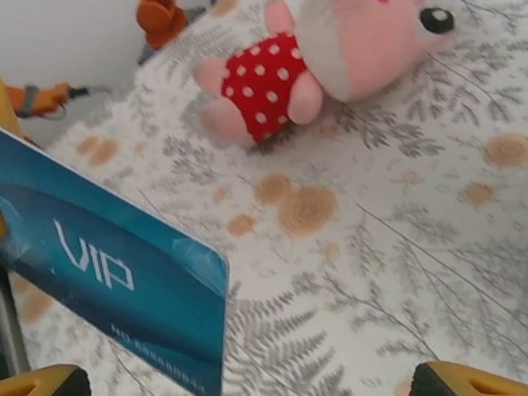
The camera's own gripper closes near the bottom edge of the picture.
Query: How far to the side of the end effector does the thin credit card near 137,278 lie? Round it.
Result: 2 centimeters to the left
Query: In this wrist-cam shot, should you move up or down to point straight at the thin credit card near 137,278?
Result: up
